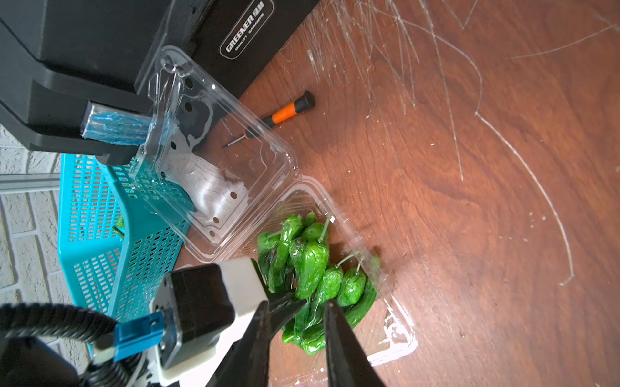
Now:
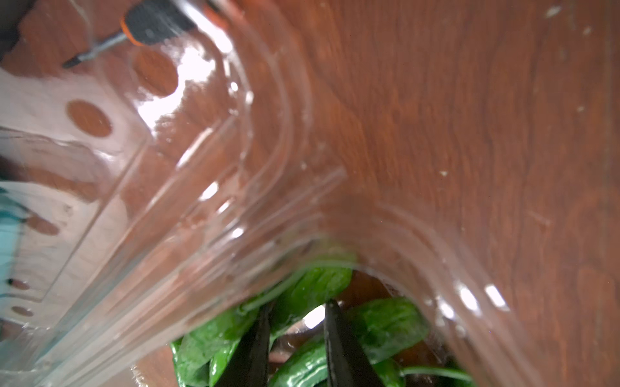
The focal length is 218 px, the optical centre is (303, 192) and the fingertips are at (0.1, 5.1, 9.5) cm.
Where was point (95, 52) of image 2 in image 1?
[233, 142]
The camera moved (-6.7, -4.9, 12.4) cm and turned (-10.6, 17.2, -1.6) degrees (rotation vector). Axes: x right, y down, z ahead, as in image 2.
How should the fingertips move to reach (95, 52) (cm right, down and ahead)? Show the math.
Match in image 1: (233, 142)
Lens distortion: small
Corrected for the turn = (233, 142) rotated by (10.6, -17.2, 1.6) degrees = (144, 80)
Parallax in x = 144 - 95 = 49 px
Pixels from centre = 144 - 303 = -159 px
Depth = (focal length * move right - pixels from centre * move ahead) / parallax = (218 * (-6.7) - (-159) * 12.4) / 49 = (-1460.6 - (-1971.6)) / 49 = 511 / 49 = 10.4 cm
Right of the camera ~ -10.0 cm
Down from the camera ~ -6.2 cm
From the fingertips = (right, down, depth) - fingertips = (-10.0, -6.2, 10.4) - (0.1, 5.1, 9.5) = (-10.1, -11.3, 0.9) cm
Between the fingers? no
